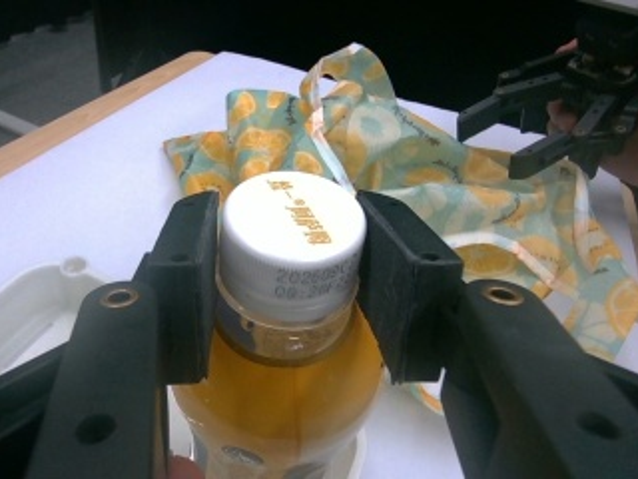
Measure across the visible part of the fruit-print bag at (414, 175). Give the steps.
Physical span: about 28.0 cm
Edge pixels: (227, 101), (620, 257)
Span in the image = sqrt((620 - 227)^2 + (257 - 101)^2) = 423 px
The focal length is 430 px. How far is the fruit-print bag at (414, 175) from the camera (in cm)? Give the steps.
Distance = focal length * physical span / span in the image = 430 * 28.0 / 423 = 28.5 cm
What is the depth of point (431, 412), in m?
0.250
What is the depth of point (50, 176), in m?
0.372
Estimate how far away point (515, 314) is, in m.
0.068
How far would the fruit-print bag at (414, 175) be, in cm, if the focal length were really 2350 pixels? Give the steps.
Distance = focal length * physical span / span in the image = 2350 * 28.0 / 423 = 155.6 cm
